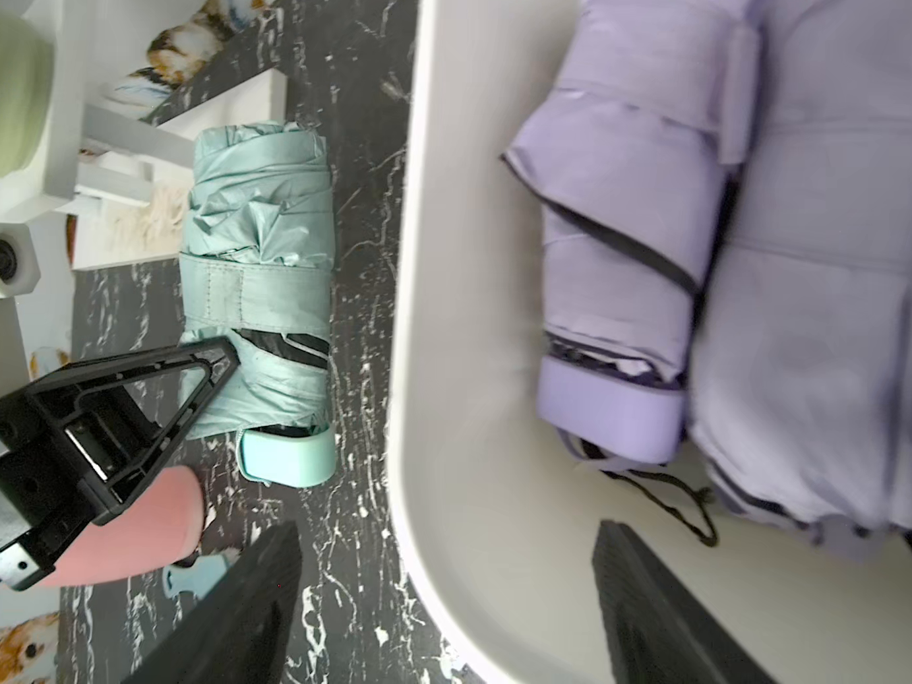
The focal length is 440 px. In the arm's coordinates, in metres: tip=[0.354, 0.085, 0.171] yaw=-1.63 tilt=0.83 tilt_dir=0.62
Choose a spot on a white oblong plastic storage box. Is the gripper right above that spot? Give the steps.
White oblong plastic storage box: pixel (499, 512)
Spot straight below the gripper: (586, 466)
Offset right in the picture: about -0.019 m
Offset up in the picture: about -0.010 m
Picture right, in the arm's axes = (cos(yaw), sin(yaw)) = (cos(-1.63), sin(-1.63)) = (-0.059, -0.998)
Picture up, in the arm's axes = (-sin(yaw), cos(yaw)) = (0.998, -0.059)
Move = offset right * picture right + offset up * picture up = -0.019 * (-0.059, -0.998) + (-0.010) * (0.998, -0.059) = (-0.009, 0.020) m
Goal = tip + move = (0.354, 0.085) + (-0.009, 0.020) = (0.345, 0.105) m
Length of the move = sqrt((-0.009)^2 + 0.020^2) = 0.022 m
Lined up (within 0.02 m)? 0.022 >= 0.02, so no
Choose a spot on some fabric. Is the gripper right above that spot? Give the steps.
Fabric: pixel (258, 240)
Spot straight below the gripper: (586, 466)
Offset right in the picture: about -0.137 m
Offset up in the picture: about 0.090 m
Picture right, in the arm's axes = (cos(yaw), sin(yaw)) = (cos(-1.63), sin(-1.63)) = (-0.059, -0.998)
Picture up, in the arm's axes = (-sin(yaw), cos(yaw)) = (0.998, -0.059)
Move = offset right * picture right + offset up * picture up = -0.137 * (-0.059, -0.998) + 0.090 * (0.998, -0.059) = (0.098, 0.131) m
Goal = tip + move = (0.354, 0.085) + (0.098, 0.131) = (0.452, 0.216) m
Length of the move = sqrt(0.098^2 + 0.131^2) = 0.164 m
Lined up (within 0.02 m)? 0.164 >= 0.02, so no
